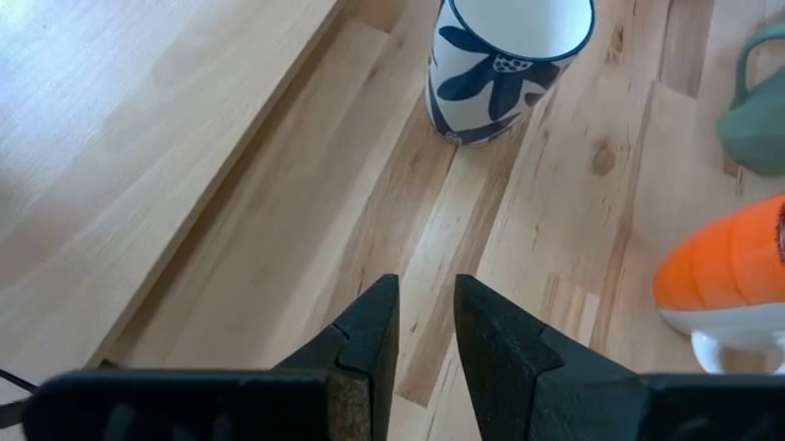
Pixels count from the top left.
1. The handle at (762,37): lateral and vertical shift needed to align the TCP? (Unit: centimeters) Answer in a sentence.
Aiming the tool tip at the handle at (762,37) without moving forward requires 25.0 cm to the right and 8.5 cm up.
2. tcp to the orange mug at (720,276) along the approach axis, how far
(Unit: centimeters) Answer in a sentence.
Projected onto the approach axis, the distance from the fingertips to the orange mug at (720,276) comes to 9.8 cm.
3. The gripper needs to line up with the orange mug at (720,276); what side-to-side move does that take? (Unit: centimeters) Answer in a sentence.
Measured left/right from the fingertips, the orange mug at (720,276) sits 16.9 cm to the right.
4. If the end effector wanted to touch the leaf-patterned mug at (508,42), how should it shift along each of its own axes? (Unit: centimeters) Answer in a sentence.
My fingers reach the leaf-patterned mug at (508,42) once I move 4.7 cm to the right, 7.4 cm up and 12.5 cm forward.
5. How far to go forward till I'm level with the handle at (762,37)? (Unit: centimeters) Answer in a sentence.
The handle at (762,37) lies ahead of the gripper tips, along the gripper axis, by 21.4 cm.
